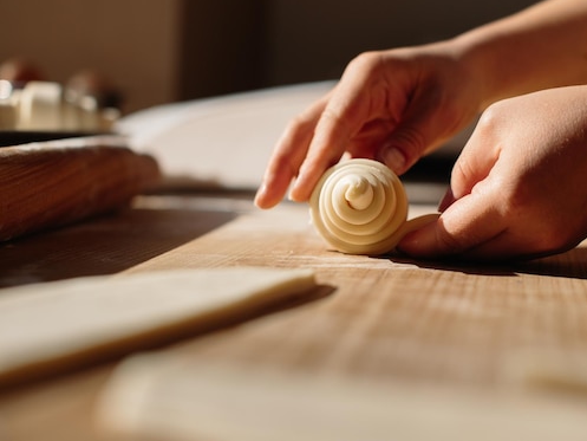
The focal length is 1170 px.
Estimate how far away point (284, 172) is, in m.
0.742
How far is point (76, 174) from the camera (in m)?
0.785
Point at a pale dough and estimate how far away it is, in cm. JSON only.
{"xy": [362, 208], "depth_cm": 65.8}
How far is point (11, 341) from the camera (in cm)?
46.0
